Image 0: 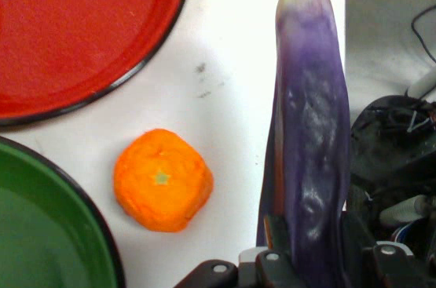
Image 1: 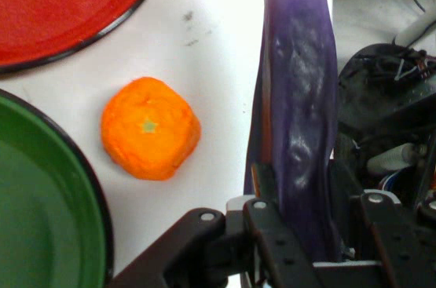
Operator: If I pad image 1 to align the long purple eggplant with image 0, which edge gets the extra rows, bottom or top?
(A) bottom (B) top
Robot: B
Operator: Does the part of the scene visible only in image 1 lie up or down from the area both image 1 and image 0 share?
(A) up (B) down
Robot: B
